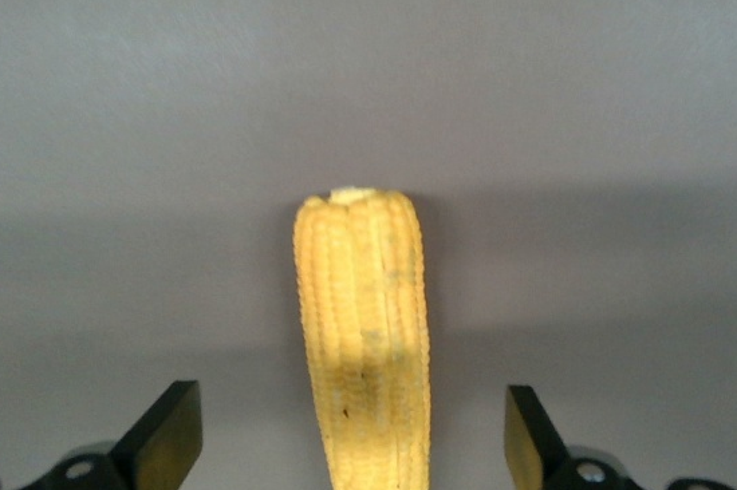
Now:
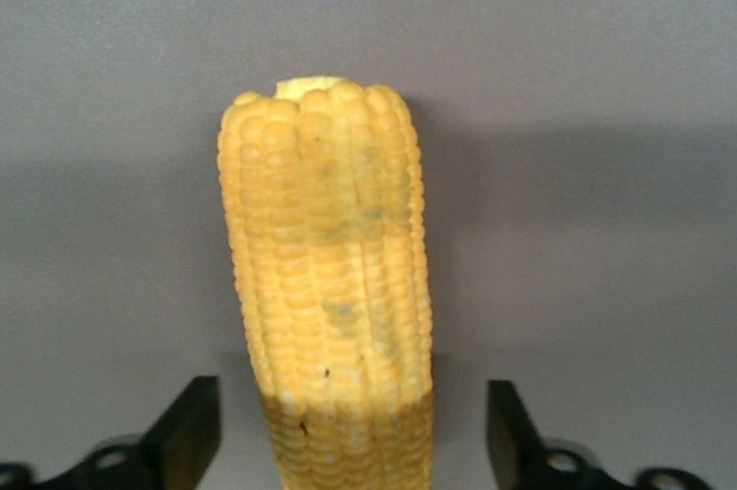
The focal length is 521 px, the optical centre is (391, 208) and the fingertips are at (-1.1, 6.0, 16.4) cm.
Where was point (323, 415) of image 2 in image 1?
[359, 404]
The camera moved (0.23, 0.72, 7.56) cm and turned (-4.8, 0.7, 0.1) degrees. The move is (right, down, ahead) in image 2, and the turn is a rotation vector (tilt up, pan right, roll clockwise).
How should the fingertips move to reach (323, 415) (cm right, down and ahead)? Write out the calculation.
In image 1: (359, 404)
Lens distortion: small
Without the rotation = (359, 404) rotated by (4.8, -0.7, -0.1) degrees = (354, 356)
Shift in y = 356 - 415 = -59 px
Pixels from centre = 356 - 208 = 148 px
Depth = (focal length * move down - pixels from centre * move ahead) / shift = (521 * 0.72 - 148 * 7.56) / (-59) = (375.12 - 1118.88) / (-59) = -743.76 / (-59) = 12.6 cm
Right of the camera = (x - centre x) * depth / focal length = (323 - 391) * 12.6 / 521 = -1.6 cm
Down from the camera = (y - centre y) * depth / focal length = (415 - 208) * 12.6 / 521 = 5.0 cm
From the fingertips = (right, down, depth) - fingertips = (-1.6, 5.0, 12.6) - (-1.1, 6.0, 16.4) = (-0.5, -1.0, -3.8) cm
Between the fingers? maybe
